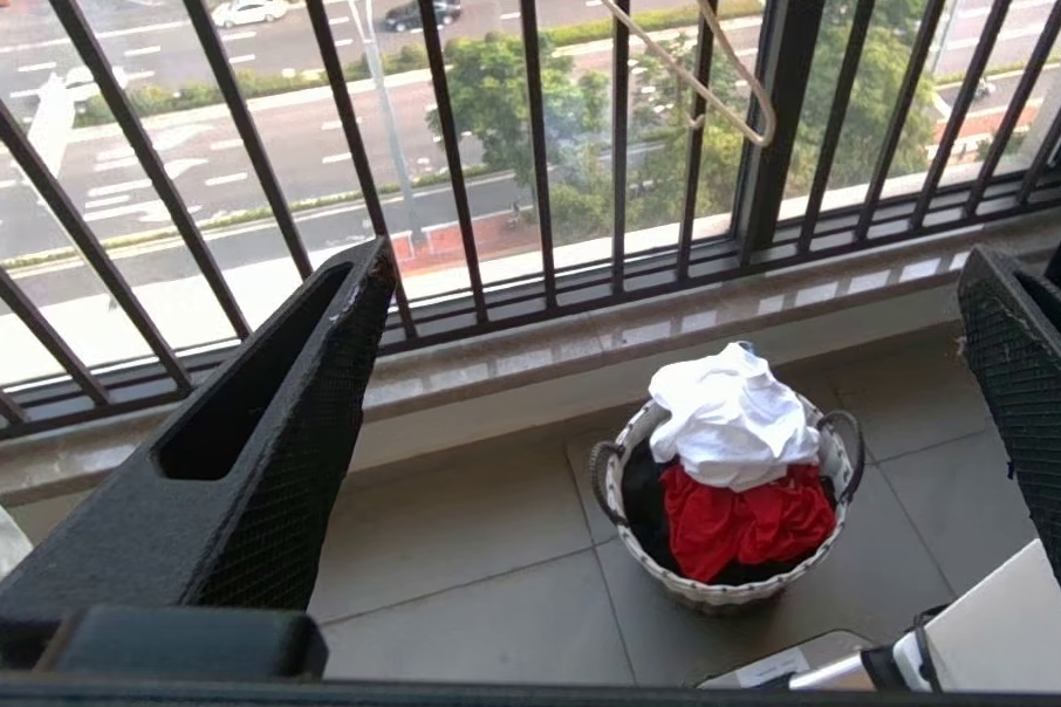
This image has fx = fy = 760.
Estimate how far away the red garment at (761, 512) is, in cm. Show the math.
Physical size ≈ 24.5 cm
Edge pixels: (669, 525), (828, 503)
Apparent size = √((828 − 669)² + (525 − 503)²) = 161 px
Distance from the camera = focal length × physical size ÷ apparent size = 760 × 24.5 ÷ 161 = 115.7 cm
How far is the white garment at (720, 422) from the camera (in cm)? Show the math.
Physical size ≈ 25.0 cm
Edge pixels: (650, 447), (796, 397)
Apparent size = √((796 − 650)² + (447 − 397)²) = 154 px
Distance from the camera = focal length × physical size ÷ apparent size = 760 × 25.0 ÷ 154 = 123.4 cm
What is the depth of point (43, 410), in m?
1.297
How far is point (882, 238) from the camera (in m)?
1.592
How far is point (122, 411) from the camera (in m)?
1.335
